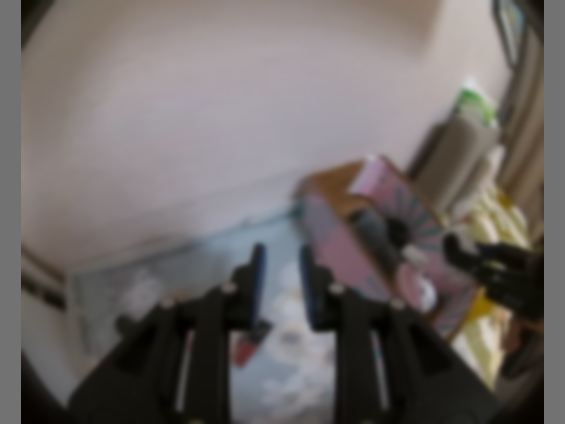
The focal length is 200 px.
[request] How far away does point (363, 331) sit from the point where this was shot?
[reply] The camera's distance to point (363, 331) comes out to 55 mm.
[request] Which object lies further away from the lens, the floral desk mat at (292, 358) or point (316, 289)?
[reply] Of the floral desk mat at (292, 358) and point (316, 289), the more remote from the camera is the floral desk mat at (292, 358).
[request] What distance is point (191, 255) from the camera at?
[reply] Relative to the camera, point (191, 255) sits at a depth of 297 mm.
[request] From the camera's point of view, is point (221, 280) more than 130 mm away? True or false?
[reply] true
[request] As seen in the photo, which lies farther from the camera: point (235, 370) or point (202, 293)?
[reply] Between point (235, 370) and point (202, 293), the one lying at greater depth is point (202, 293).
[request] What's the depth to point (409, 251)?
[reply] Point (409, 251) appears at a camera distance of 261 mm.
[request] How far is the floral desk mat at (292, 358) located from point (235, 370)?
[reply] The distance from the floral desk mat at (292, 358) to point (235, 370) is 81 mm.
